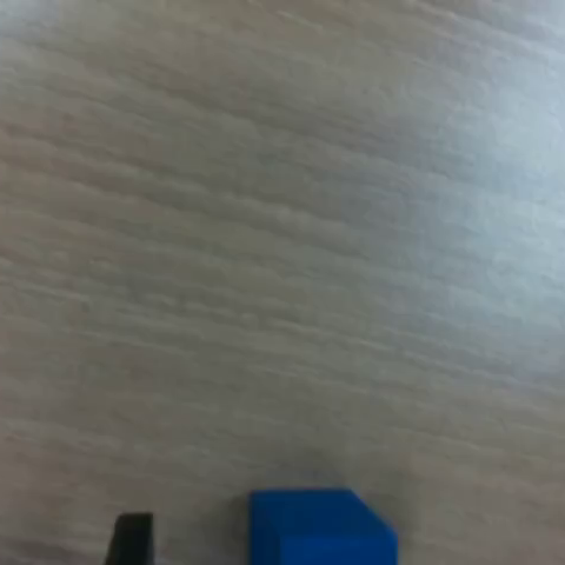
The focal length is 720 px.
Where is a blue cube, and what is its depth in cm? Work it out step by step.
Location: (325, 526)
Endpoints: (250, 527), (390, 527)
Span in the image = 390 - 250 = 140 px
True span ≈ 3.2 cm
Distance from the camera = focal length · true span / span in the image = 720 · 3.2 / 140 = 16.5 cm
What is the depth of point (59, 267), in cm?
15.9
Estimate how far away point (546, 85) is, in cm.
17.5
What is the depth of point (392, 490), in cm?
17.6
